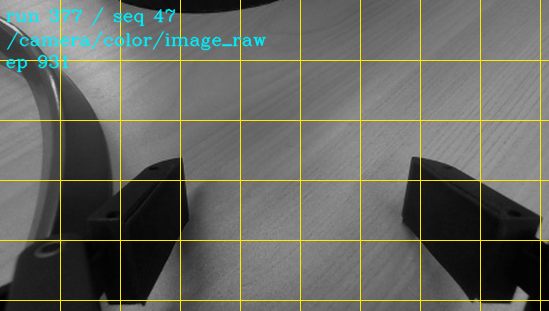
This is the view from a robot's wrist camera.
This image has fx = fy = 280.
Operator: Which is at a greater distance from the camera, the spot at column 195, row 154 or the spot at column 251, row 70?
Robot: spot at column 251, row 70
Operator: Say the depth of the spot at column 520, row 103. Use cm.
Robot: 12.9
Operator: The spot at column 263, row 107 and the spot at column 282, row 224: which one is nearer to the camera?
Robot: spot at column 282, row 224
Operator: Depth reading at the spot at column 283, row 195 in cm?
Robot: 10.7
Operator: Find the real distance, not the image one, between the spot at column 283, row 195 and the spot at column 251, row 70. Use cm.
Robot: 6.6
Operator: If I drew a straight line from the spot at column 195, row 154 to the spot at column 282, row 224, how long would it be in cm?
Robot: 4.6
